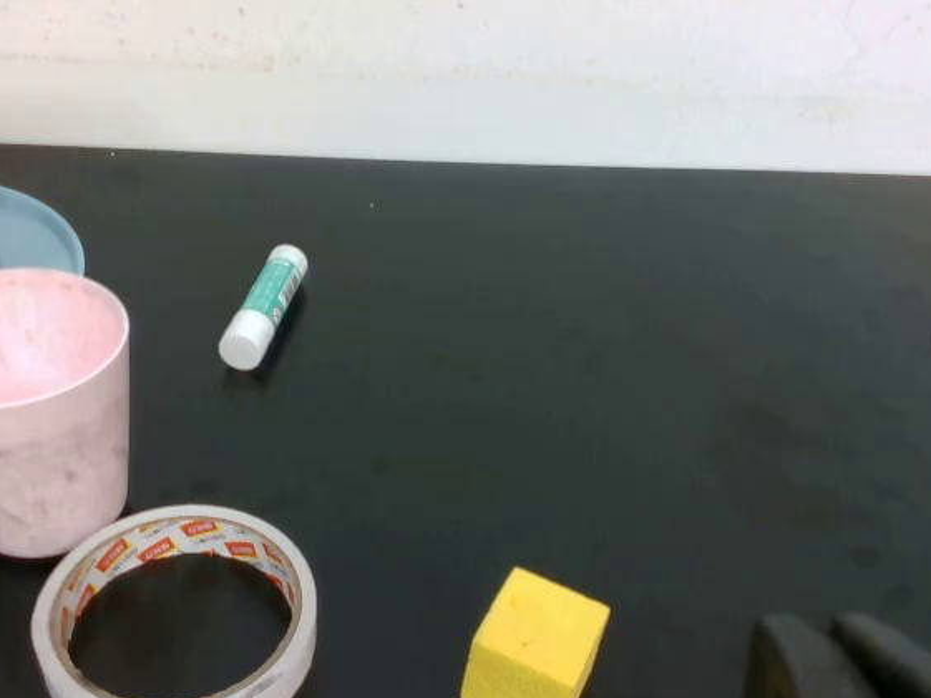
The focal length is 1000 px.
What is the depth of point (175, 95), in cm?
59.0
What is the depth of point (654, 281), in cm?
52.0
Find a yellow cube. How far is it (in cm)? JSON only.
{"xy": [535, 655], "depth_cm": 30.4}
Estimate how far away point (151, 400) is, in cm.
43.2
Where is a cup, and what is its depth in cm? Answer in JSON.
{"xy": [17, 407], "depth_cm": 31.1}
